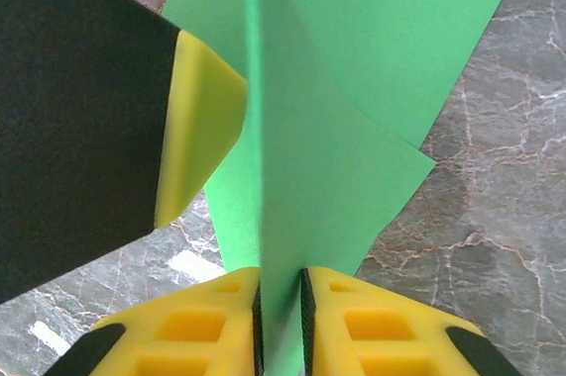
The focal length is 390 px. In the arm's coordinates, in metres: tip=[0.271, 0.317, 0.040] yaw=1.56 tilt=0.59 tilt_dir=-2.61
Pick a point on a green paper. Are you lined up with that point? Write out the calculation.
Green paper: at (350, 12)
Spot straight below the gripper: (286, 283)
Gap right in the picture: about 0.012 m
Gap up in the picture: about 0.072 m
Picture right, in the arm's axes = (cos(yaw), sin(yaw)) = (cos(1.56), sin(1.56)) = (0.011, 1.000)
Picture up, in the arm's axes = (-sin(yaw), cos(yaw)) = (-1.000, 0.011)
Move = gap right * picture right + gap up * picture up = 0.012 * (0.011, 1.000) + 0.072 * (-1.000, 0.011) = (-0.072, 0.013) m
New position = tip + move = (0.271, 0.317) + (-0.072, 0.013) = (0.199, 0.330) m
Length of the move = sqrt((-0.072)^2 + 0.013^2) = 0.073 m
Lined up (within 0.02 m)? 0.073 >= 0.02, so no
